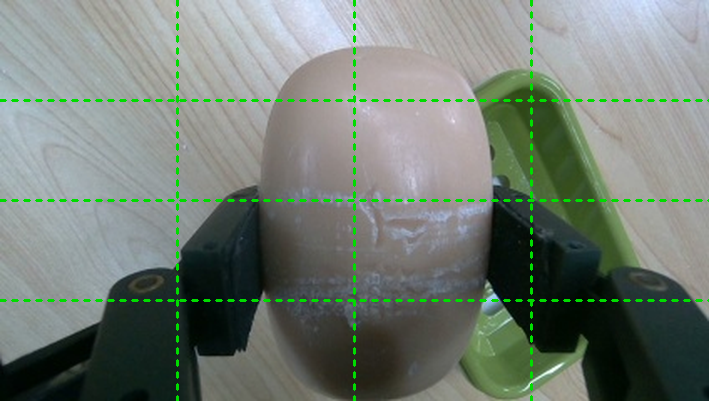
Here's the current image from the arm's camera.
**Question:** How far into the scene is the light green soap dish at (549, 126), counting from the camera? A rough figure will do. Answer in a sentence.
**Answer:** Measured from the camera, the light green soap dish at (549, 126) is 15 cm away.

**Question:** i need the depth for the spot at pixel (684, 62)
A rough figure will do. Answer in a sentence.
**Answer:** The spot at pixel (684, 62) has a depth from the camera of 20 cm.

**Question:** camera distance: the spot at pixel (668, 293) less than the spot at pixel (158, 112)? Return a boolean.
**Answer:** True

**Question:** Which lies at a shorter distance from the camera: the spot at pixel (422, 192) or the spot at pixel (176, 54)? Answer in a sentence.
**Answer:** Looking at the spot at pixel (422, 192) and the spot at pixel (176, 54), the camera sits closer to the spot at pixel (422, 192).

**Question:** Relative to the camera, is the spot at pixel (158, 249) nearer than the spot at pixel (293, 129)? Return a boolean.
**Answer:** False

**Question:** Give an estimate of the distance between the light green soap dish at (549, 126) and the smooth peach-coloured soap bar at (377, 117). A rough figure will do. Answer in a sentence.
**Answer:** The smooth peach-coloured soap bar at (377, 117) lies at a distance from the light green soap dish at (549, 126) of about 11 cm.

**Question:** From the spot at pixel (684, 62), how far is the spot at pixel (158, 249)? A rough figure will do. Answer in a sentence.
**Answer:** The distance of the spot at pixel (684, 62) from the spot at pixel (158, 249) is about 29 cm.

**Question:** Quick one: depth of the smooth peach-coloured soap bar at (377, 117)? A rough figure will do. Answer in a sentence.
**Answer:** Judging by eye, the smooth peach-coloured soap bar at (377, 117) is 7 cm from the camera.

